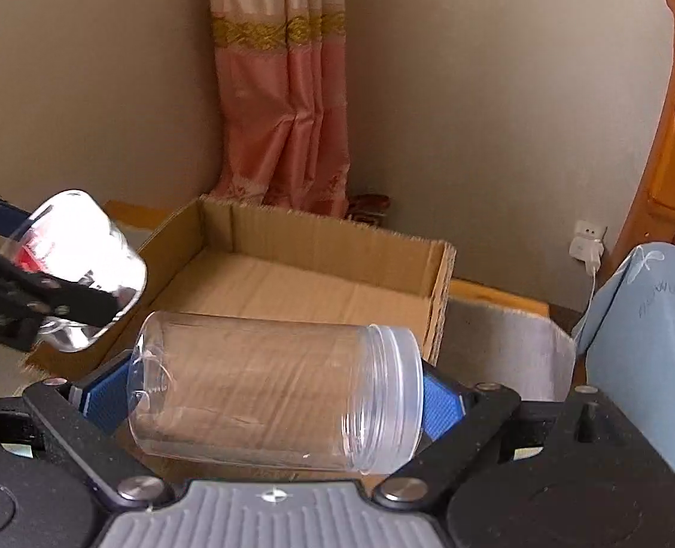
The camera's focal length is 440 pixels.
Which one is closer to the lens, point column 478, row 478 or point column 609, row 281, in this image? point column 478, row 478
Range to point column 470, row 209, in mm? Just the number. 1074
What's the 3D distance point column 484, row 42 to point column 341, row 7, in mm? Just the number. 331
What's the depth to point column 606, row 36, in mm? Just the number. 715
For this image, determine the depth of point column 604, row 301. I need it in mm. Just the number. 842
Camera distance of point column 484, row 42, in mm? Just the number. 826
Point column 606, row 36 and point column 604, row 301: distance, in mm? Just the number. 561
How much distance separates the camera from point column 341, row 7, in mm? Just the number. 704
